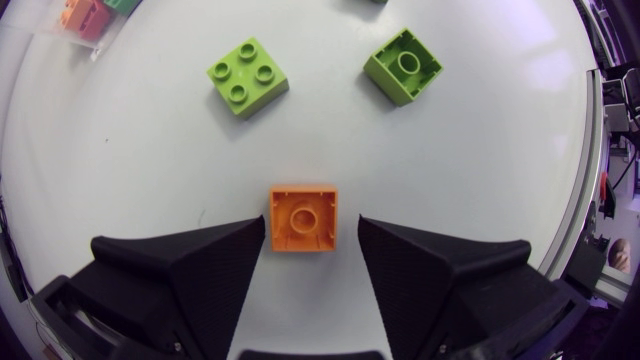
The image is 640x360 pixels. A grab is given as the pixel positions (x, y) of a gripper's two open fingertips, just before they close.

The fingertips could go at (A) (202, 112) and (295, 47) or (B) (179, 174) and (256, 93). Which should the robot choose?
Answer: A

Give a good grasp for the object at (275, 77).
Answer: [[213, 111], [289, 54]]

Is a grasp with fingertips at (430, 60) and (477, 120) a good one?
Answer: No

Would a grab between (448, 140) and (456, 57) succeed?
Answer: No

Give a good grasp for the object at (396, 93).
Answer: [[367, 40], [427, 102]]

